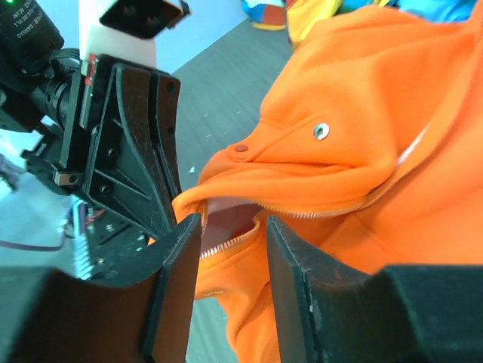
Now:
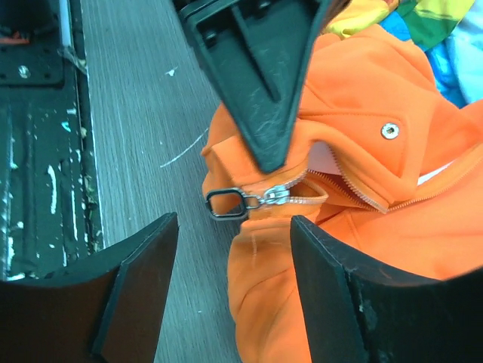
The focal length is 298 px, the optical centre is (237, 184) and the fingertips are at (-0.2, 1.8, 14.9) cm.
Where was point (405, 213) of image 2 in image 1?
[408, 191]
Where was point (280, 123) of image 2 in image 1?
[157, 211]
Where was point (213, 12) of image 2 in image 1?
[90, 180]
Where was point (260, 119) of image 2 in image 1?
[149, 215]
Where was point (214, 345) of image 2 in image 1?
out of view
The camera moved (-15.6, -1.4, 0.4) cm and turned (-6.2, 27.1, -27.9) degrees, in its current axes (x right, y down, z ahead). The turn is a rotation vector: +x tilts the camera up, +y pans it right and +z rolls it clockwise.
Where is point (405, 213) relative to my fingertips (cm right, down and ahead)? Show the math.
Match in image 1: (408, 191)
Lens distortion: small
Without the rotation = (408, 191) rotated by (6.2, -27.1, 27.9) degrees = (243, 198)
Disparity in x = 243 − 405 = -162 px
Pixels from centre = 243 − 237 = 6 px
Depth = (focal length × move right − pixels from centre × move ahead) ÷ disparity = (298 × (-15.6) − 6 × 0.4) ÷ (-162) = (-4648.8 − 2.4) ÷ (-162) = -4651.2 ÷ (-162) = 28.7 cm
Right of the camera ≈ 16.4 cm
Down from the camera ≈ 2.8 cm
Offset = (right, down, depth) − fingertips = (16.4, 2.8, 28.7) − (-0.2, 1.8, 14.9) = (16.6, 1.0, 13.8) cm
Between the fingers? no
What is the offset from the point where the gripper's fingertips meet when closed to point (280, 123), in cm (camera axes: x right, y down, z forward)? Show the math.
Match in image 1: (157, 211)
Lens distortion: small
Without the rotation = (157, 211) rotated by (6.2, -27.1, 27.9) degrees = (-22, 88)
Disparity in x = -22 − 280 = -302 px
Pixels from centre = -22 − 237 = -259 px
Depth = (focal length × move right − pixels from centre × move ahead) ÷ disparity = (298 × (-15.6) − (-259) × 0.4) ÷ (-302) = (-4648.8 − (-103.6)) ÷ (-302) = -4545.2 ÷ (-302) = 15.1 cm
Right of the camera = (x − centre x) × depth ÷ focal length = (280 − 237) × 15.1 ÷ 298 = 2.2 cm
Down from the camera = (y − centre y) × depth ÷ focal length = (123 − 184) × 15.1 ÷ 298 = -3.1 cm
Offset = (right, down, depth) − fingertips = (2.2, -3.1, 15.1) − (-0.2, 1.8, 14.9) = (2.4, -4.9, 0.2) cm
Between the fingers? no
